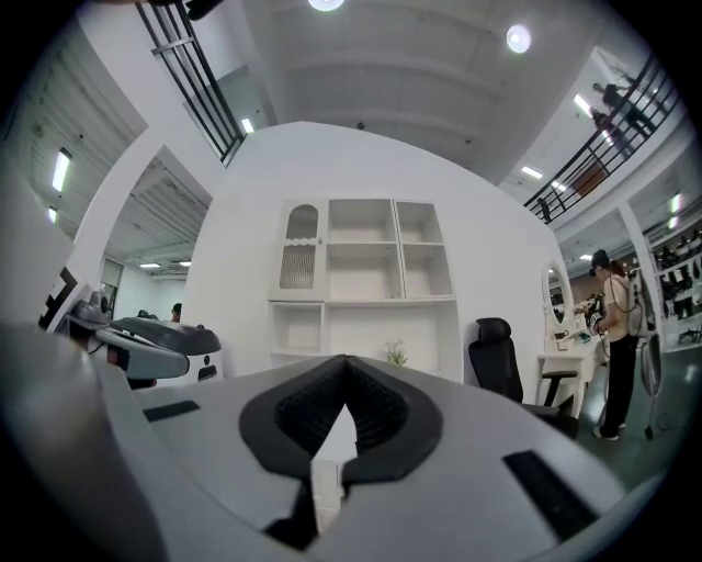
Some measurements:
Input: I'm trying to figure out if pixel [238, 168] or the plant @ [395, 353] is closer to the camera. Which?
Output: The plant @ [395, 353]
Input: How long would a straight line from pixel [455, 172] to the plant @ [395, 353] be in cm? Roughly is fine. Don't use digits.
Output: One hundred ninety-one centimetres
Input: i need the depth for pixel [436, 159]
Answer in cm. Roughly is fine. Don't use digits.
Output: One hundred fifty-two centimetres
